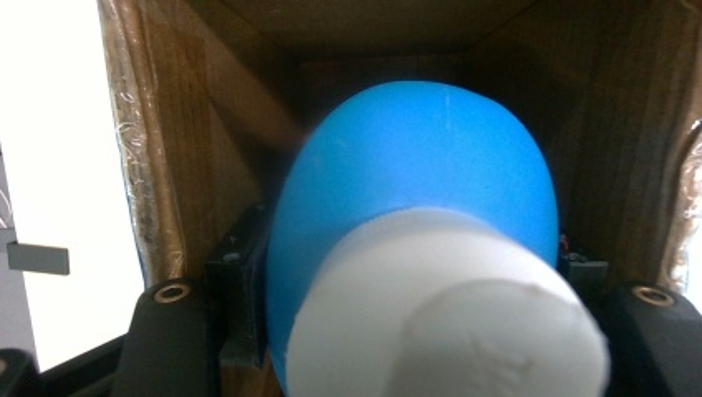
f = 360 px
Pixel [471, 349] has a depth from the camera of 1.9 inches.
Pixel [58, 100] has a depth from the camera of 9.6 inches.
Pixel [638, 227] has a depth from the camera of 2.6 inches.
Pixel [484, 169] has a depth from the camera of 2.9 inches.
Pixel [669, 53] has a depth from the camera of 2.5 inches.
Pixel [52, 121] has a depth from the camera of 9.7 inches.
